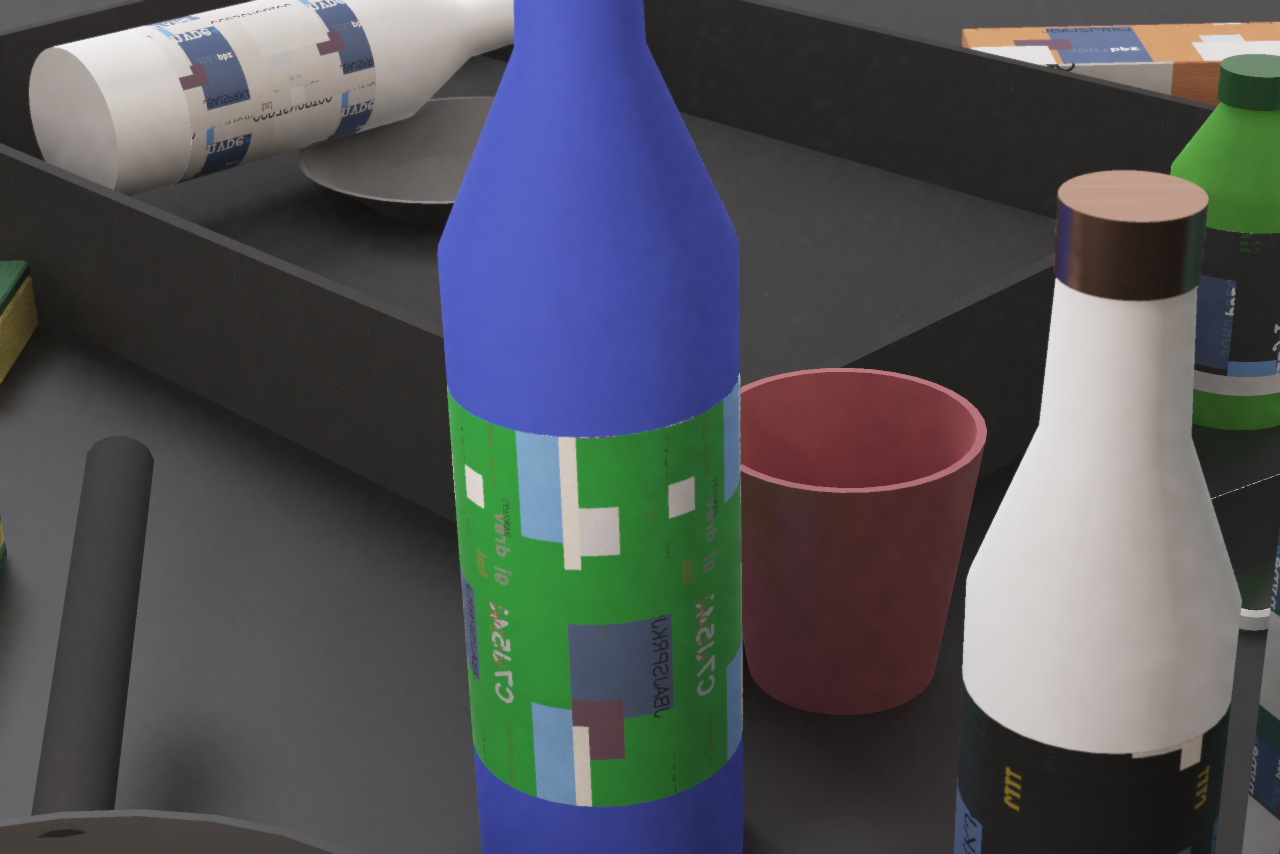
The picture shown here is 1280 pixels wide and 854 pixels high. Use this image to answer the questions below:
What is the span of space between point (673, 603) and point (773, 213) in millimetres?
542

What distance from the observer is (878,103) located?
1.118 metres

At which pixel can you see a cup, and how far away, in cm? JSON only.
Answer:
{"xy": [851, 551], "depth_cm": 65.2}

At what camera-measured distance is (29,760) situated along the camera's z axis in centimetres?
68.0

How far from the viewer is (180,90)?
101.9cm

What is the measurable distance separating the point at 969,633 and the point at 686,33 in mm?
762

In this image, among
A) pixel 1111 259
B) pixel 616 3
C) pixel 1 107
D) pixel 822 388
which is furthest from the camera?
pixel 1 107

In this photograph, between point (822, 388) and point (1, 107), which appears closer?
point (822, 388)

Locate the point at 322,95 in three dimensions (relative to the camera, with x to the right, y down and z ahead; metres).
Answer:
(-0.156, -0.163, 1.074)

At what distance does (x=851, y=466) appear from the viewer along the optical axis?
724mm

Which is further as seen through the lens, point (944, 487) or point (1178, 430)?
point (944, 487)

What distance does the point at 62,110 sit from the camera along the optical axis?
102.6 cm

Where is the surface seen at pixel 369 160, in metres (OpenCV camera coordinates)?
(-0.141, -0.139, 1.140)

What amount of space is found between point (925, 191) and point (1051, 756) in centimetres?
65.7

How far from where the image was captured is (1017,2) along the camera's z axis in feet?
4.653

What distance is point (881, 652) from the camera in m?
0.677

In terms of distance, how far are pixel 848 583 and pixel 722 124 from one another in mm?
585

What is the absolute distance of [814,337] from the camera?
0.944 metres
